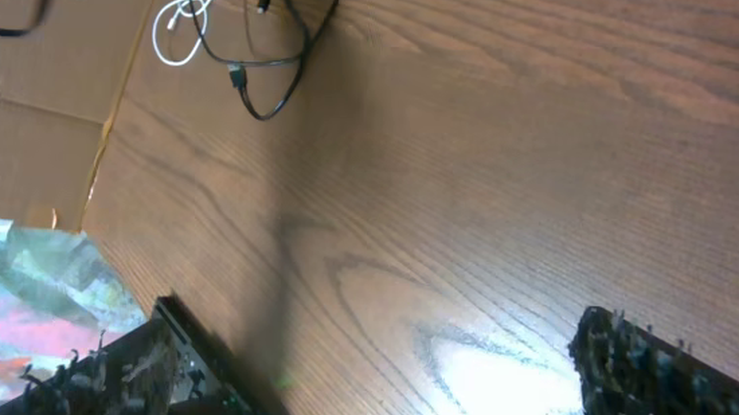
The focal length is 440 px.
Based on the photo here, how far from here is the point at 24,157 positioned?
703mm

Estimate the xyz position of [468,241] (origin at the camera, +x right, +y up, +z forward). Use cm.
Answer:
(7.7, -2.6, 34.1)

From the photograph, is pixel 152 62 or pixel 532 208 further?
pixel 152 62

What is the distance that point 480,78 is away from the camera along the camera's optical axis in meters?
0.351

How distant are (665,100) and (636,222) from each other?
79mm

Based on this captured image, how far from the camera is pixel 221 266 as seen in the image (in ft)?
1.724

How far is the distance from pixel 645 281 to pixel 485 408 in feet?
0.461

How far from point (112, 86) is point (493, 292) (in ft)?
2.441

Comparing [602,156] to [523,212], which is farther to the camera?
[523,212]

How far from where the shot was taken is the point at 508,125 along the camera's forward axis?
0.333 meters

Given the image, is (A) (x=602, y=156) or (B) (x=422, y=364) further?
(B) (x=422, y=364)

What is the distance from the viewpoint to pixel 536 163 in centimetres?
31.7

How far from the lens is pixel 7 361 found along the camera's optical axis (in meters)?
0.818

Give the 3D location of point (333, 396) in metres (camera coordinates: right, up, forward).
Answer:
(-0.033, -0.174, 0.401)

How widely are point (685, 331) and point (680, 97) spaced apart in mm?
141

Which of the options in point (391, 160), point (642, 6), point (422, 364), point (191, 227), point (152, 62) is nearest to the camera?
point (642, 6)

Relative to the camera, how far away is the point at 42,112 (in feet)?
2.276

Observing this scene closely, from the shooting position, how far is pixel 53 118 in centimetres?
70.8

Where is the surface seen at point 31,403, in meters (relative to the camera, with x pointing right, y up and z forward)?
(-0.048, -0.028, 0.061)

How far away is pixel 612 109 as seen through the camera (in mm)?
291

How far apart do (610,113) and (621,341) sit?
0.253 metres

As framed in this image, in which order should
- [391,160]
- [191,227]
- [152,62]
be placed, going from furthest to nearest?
1. [152,62]
2. [191,227]
3. [391,160]

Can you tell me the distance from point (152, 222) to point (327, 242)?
0.352m
